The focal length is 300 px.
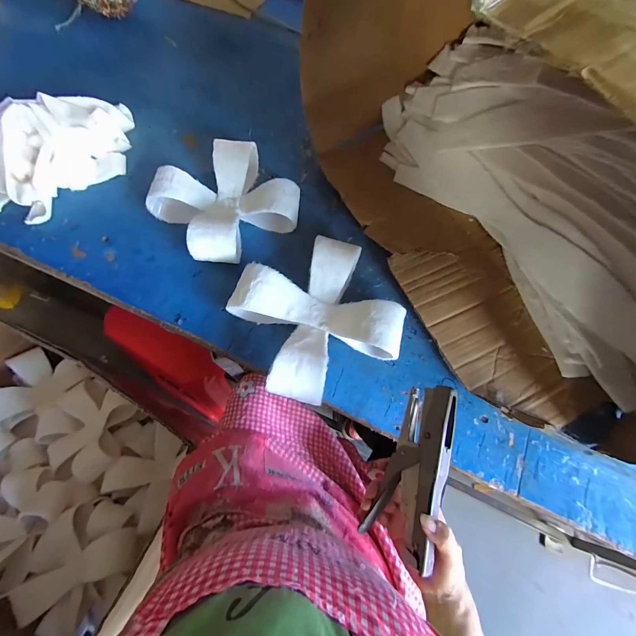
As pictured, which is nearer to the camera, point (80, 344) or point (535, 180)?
point (535, 180)

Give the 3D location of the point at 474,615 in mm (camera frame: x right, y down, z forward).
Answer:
(161, 307, 314)

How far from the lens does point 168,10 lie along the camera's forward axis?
88.2 cm

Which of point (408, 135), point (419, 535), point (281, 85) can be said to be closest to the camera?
point (419, 535)

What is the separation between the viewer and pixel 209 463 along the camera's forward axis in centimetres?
47.0

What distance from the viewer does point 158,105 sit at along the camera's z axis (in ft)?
2.338

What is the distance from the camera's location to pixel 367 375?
1.570ft

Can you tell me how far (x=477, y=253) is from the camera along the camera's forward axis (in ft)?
1.849

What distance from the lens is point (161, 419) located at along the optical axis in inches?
24.04

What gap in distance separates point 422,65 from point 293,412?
2.405ft

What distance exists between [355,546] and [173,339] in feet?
1.757

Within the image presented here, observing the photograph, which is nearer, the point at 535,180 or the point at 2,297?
the point at 535,180

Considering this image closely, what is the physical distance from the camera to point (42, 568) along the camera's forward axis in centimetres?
68.5

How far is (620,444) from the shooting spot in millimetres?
433

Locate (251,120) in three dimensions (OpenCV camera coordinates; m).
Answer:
(-0.154, -0.459, 0.708)

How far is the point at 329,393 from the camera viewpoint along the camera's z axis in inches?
18.33

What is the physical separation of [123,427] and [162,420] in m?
0.321

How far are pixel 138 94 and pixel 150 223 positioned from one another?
40.2 cm

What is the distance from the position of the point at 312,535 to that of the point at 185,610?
0.151m

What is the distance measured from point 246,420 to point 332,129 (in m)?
0.562

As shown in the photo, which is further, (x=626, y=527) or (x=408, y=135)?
(x=408, y=135)

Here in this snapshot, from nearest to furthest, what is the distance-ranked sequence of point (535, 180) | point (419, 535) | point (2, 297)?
point (419, 535) < point (535, 180) < point (2, 297)

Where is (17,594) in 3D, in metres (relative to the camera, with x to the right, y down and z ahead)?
(-0.658, 0.605, 0.668)
